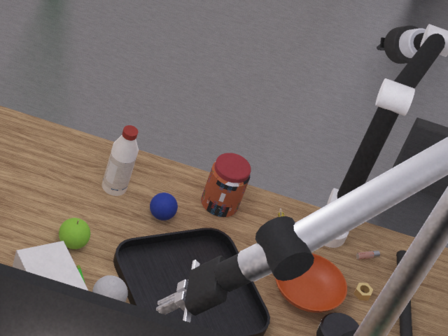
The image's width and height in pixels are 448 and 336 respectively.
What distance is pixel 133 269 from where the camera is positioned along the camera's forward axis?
2744mm

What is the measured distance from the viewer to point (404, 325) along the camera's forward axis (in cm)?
279.5

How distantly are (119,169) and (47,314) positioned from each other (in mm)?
811

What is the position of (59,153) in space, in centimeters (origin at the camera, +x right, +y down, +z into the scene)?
(-34.2, -3.0, 291.5)

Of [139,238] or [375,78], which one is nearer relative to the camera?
[139,238]

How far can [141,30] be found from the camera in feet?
15.03

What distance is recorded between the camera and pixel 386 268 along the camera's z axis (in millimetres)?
2927

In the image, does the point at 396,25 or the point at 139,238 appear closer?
the point at 139,238

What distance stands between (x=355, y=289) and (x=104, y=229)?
0.52 meters

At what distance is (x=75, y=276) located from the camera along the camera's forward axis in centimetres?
258.9

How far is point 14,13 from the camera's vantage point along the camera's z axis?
4.48 meters

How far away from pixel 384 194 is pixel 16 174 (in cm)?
98.4

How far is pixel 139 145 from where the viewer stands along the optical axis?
4210mm

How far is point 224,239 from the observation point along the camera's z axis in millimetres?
2849

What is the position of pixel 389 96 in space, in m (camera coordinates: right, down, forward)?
(0.308, -0.132, 2.616)

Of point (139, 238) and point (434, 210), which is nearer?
point (434, 210)

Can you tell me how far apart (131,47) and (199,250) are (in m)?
1.79

